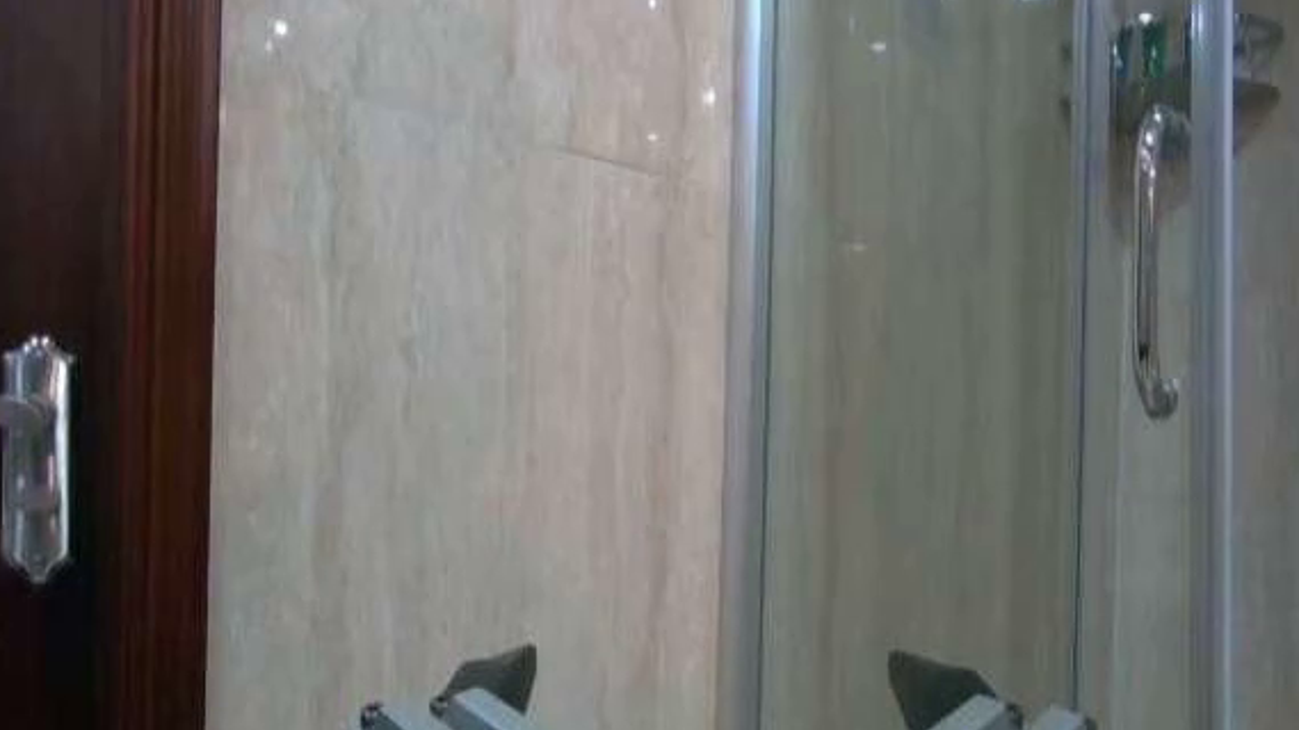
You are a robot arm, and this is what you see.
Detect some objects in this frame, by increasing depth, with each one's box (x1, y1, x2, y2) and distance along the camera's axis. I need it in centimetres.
- metal shower shelf: [1112, 14, 1285, 135], 52.2 cm
- green bottle: [1141, 18, 1169, 80], 52.3 cm

